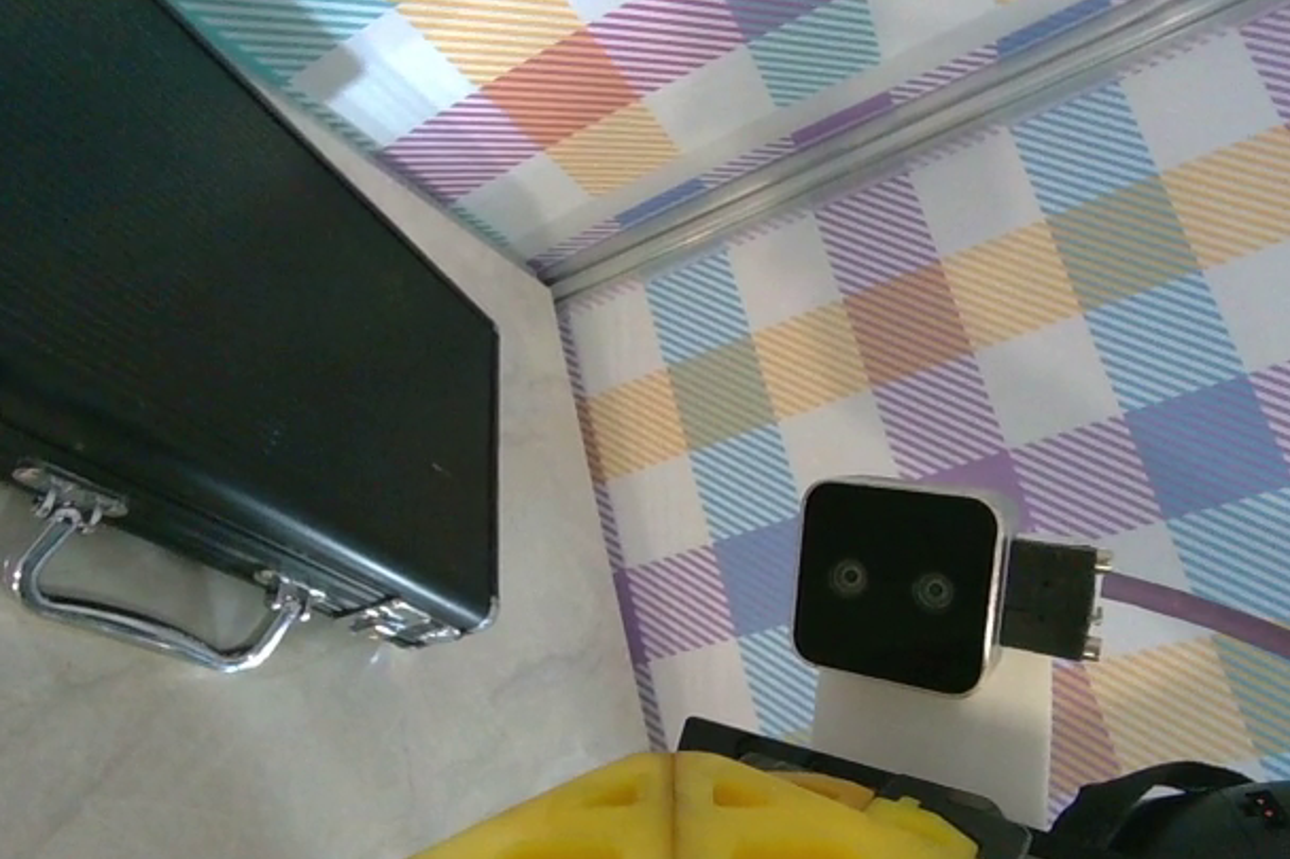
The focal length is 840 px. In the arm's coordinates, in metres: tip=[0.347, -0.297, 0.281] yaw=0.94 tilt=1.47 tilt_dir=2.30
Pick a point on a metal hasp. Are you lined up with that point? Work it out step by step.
Metal hasp: pixel (73, 507)
Spot straight below the gripper: left of the picture
Offset right in the picture ~ -0.001 m
Offset up in the picture ~ 0.159 m
Picture right, in the arm's axes = (cos(yaw), sin(yaw)) = (cos(0.94), sin(0.94)) = (0.590, 0.808)
Picture up, in the arm's axes = (-sin(yaw), cos(yaw)) = (-0.808, 0.590)
Move = offset right * picture right + offset up * picture up = -0.001 * (0.590, 0.808) + 0.159 * (-0.808, 0.590) = (-0.129, 0.093) m
New position = tip + move = (0.347, -0.297) + (-0.129, 0.093) = (0.218, -0.204) m
Distance to move = sqrt((-0.129)**2 + 0.093**2) = 0.159 m
Lined up (within 0.02 m)? 0.159 >= 0.02, so no
